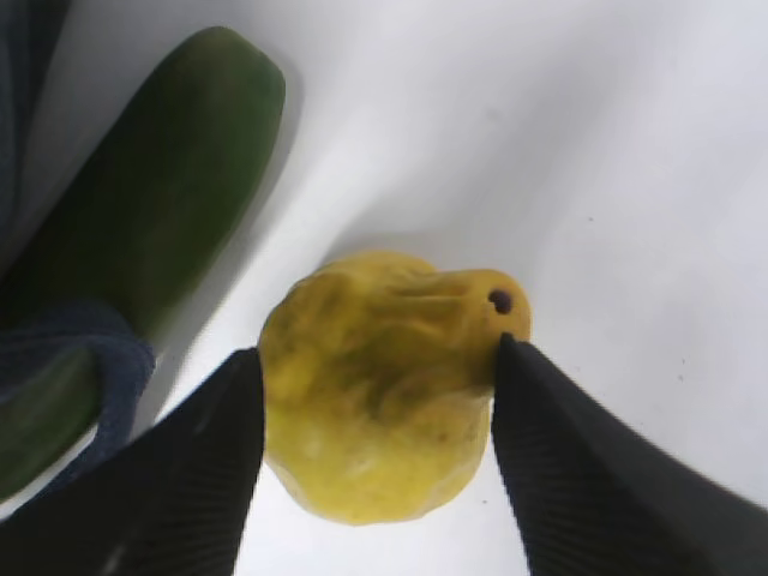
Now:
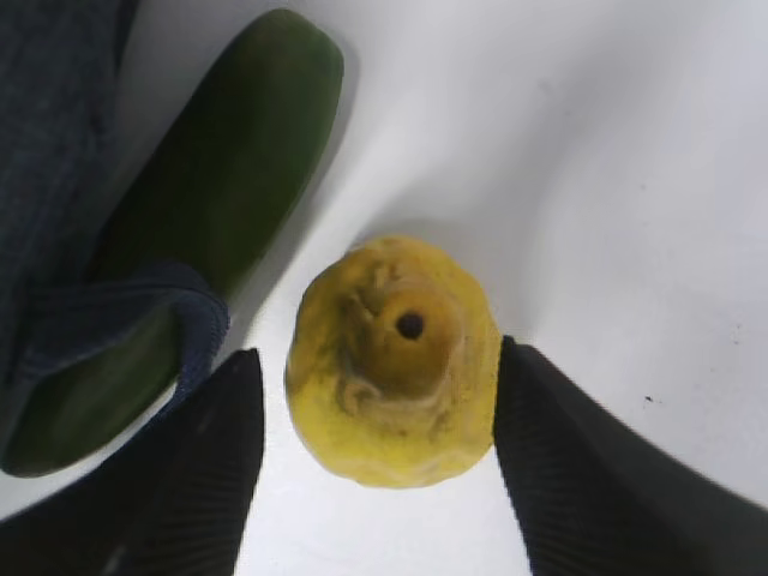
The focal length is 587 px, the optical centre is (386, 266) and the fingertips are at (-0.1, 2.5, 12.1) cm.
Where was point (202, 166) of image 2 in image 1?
[128, 191]
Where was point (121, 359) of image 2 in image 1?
[35, 402]
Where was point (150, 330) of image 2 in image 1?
[69, 368]
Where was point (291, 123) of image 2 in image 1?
[227, 146]
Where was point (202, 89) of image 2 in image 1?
[130, 109]
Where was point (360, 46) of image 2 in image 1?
[304, 66]
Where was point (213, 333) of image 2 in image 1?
[136, 372]
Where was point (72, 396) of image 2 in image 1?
out of view
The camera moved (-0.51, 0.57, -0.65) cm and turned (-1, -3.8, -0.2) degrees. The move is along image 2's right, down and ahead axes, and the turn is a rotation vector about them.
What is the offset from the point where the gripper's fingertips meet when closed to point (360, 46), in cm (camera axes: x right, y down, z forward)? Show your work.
In image 1: (304, 66)
Lens distortion: small
With the camera's turn undone = (304, 66) rotated by (1, 3.8, 0.2) degrees = (344, 56)
Shift in x = 344 − 360 = -16 px
Pixels from centre = 344 − 386 = -42 px
Depth = (focal length × move right − pixels from centre × move ahead) ÷ shift = (587 × (-0.51) − (-42) × (-0.65)) ÷ (-16) = (-299.37 − 27.3) ÷ (-16) = -326.67 ÷ (-16) = 20.4 cm
Right of the camera = (x − centre x) × depth ÷ focal length = (360 − 386) × 20.4 ÷ 587 = -0.9 cm
Down from the camera = (y − centre y) × depth ÷ focal length = (46 − 266) × 20.4 ÷ 587 = -7.6 cm
Offset = (right, down, depth) − fingertips = (-0.9, -7.6, 20.4) − (-0.1, 2.5, 12.1) = (-0.8, -10.1, 8.3) cm
Between the fingers? no
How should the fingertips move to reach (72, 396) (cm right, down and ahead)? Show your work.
In image 1: out of view, so can't triangulate
Depth by eye ≈ 16.8 cm
Right of the camera = (x − centre x) × depth ÷ focal length = (72 − 386) × 16.8 ÷ 587 = -9.0 cm
Down from the camera = (y − centre y) × depth ÷ focal length = (396 − 266) × 16.8 ÷ 587 = 3.7 cm
Offset = (right, down, depth) − fingertips = (-9.0, 3.7, 16.8) − (-0.1, 2.5, 12.1) = (-8.9, 1.2, 4.7) cm
Between the fingers? no
